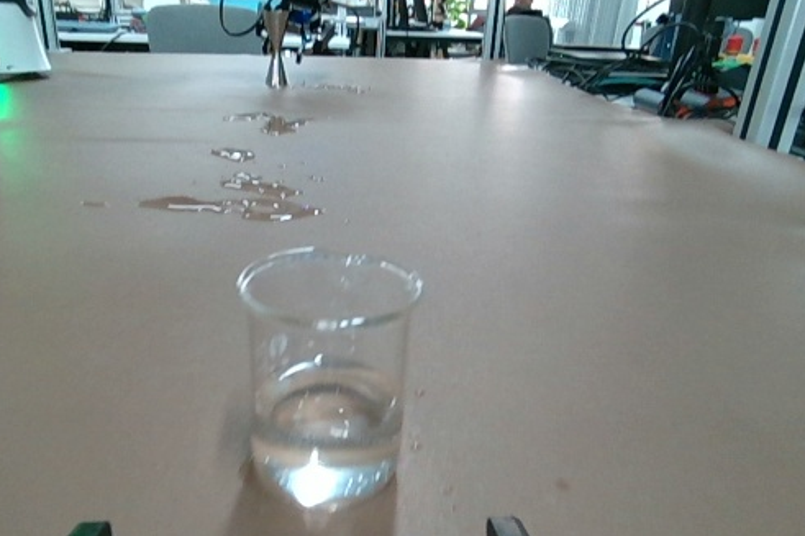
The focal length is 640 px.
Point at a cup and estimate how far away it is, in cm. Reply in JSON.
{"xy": [328, 313], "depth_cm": 29.2}
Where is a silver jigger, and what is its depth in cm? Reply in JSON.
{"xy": [277, 18], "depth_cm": 101.7}
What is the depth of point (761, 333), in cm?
29.0
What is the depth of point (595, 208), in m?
0.461
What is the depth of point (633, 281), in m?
0.340
